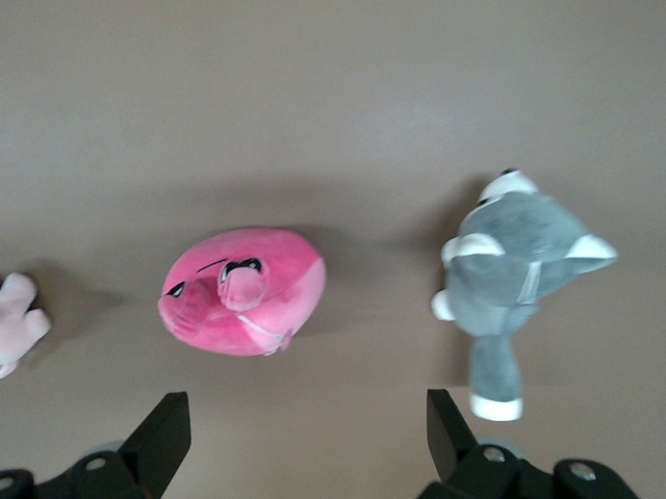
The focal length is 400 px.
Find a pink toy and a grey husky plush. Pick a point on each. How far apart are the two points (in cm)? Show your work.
Pink toy: at (241, 290), depth: about 34.8 cm
Grey husky plush: at (521, 246), depth: about 36.5 cm
Difference in the image plane: about 25.3 cm
Depth difference = 36.5 - 34.8 = 1.7 cm
Straight-line distance = sqrt(difference in the image plane^2 + depth difference^2) = sqrt(25.3^2 + 1.7^2) = 25.4 cm
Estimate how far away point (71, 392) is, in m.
0.60
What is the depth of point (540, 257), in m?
0.36
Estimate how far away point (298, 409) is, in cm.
58.7
